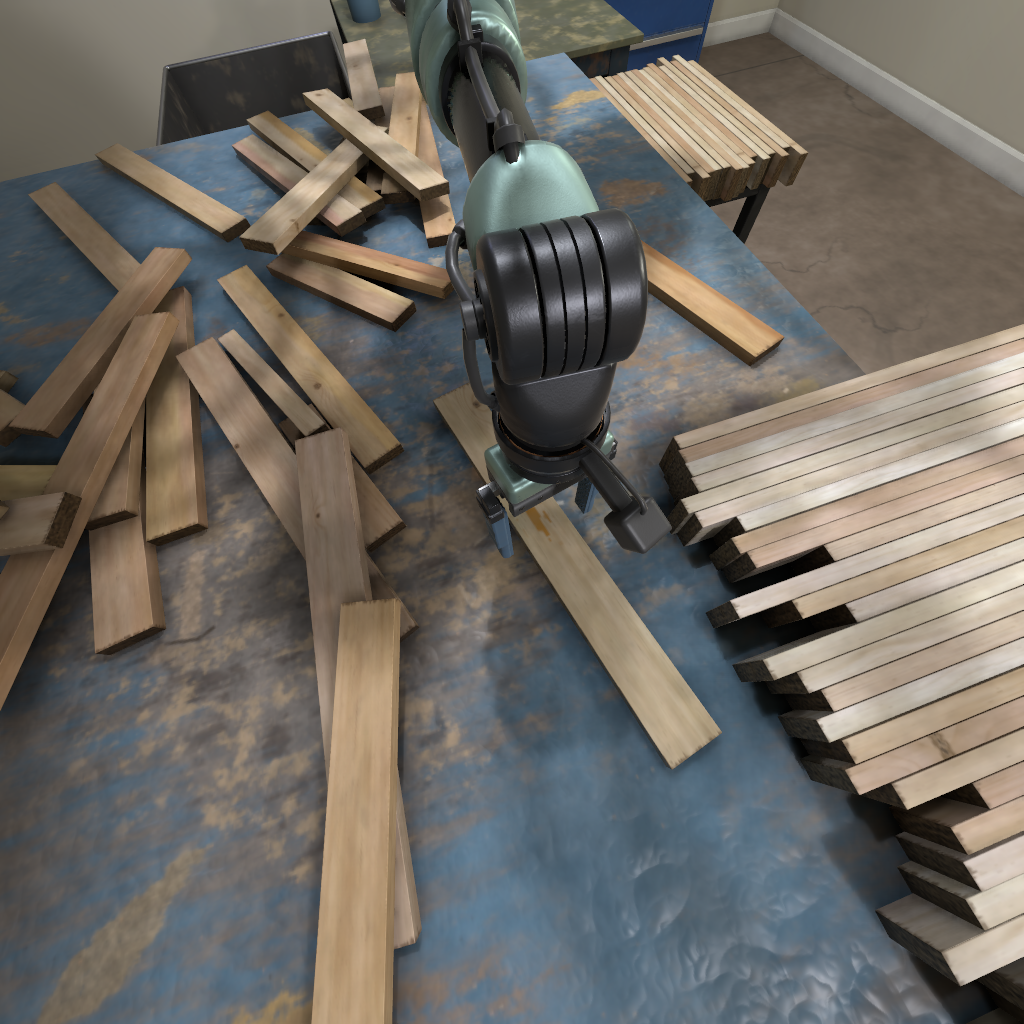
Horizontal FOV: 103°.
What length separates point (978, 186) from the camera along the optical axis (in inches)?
74.24

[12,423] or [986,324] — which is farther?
[986,324]

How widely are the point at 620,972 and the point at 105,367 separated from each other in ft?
2.728

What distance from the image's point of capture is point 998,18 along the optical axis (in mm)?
1755

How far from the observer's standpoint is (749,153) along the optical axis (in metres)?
0.793

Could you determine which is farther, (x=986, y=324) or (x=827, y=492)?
(x=986, y=324)

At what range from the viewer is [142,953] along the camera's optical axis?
31.1 centimetres

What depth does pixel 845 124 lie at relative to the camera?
216.1 centimetres

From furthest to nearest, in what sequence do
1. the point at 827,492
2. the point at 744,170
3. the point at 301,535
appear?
the point at 744,170
the point at 301,535
the point at 827,492

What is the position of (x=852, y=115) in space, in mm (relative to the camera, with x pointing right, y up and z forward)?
(1847, 2151, 2193)

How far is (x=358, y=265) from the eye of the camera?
595 mm

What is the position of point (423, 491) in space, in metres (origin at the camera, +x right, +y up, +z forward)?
(-0.102, 0.024, 0.465)

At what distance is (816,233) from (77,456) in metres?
2.585

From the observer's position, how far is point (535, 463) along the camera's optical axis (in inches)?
8.95

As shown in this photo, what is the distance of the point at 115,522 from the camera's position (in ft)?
1.478

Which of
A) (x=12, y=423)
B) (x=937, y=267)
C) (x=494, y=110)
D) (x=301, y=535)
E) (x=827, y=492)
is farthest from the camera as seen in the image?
(x=937, y=267)

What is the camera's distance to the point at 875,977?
28.4 cm

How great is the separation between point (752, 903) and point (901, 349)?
1.981 metres

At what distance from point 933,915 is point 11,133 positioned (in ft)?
13.078

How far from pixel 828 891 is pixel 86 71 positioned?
372.2cm

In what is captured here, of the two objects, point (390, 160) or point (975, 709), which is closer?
point (975, 709)

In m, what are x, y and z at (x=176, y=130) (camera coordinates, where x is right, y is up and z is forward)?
(-0.909, 1.034, 1.096)

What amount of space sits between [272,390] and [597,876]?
598 millimetres
